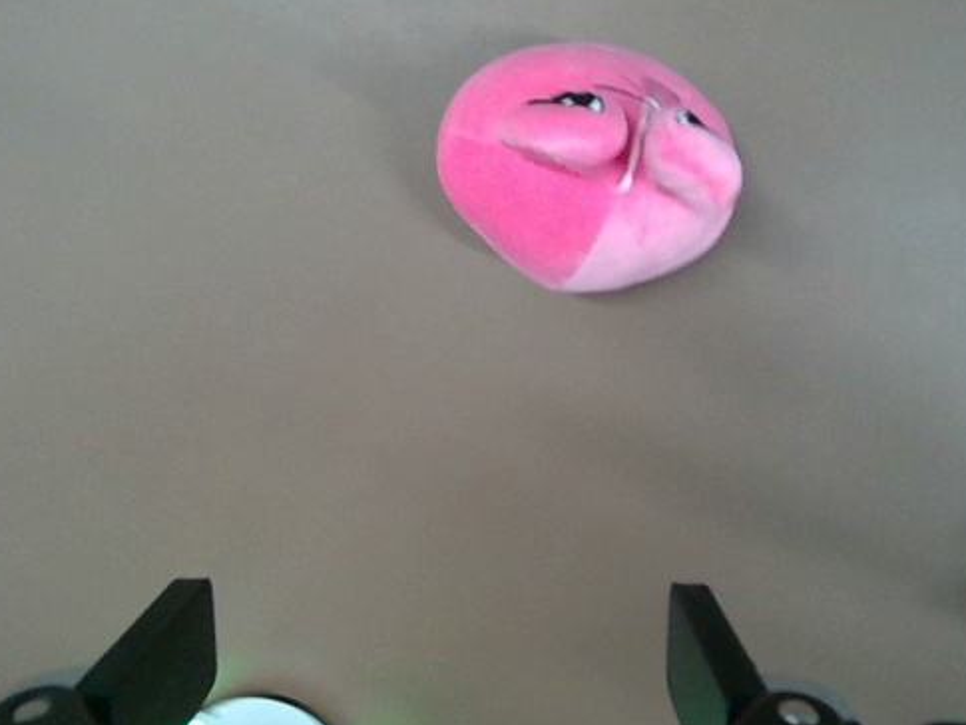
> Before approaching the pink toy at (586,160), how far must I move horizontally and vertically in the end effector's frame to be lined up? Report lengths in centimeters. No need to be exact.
It's 6 centimeters right and 13 centimeters up.
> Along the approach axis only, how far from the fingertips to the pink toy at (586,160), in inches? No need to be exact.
Approx. 10 inches.
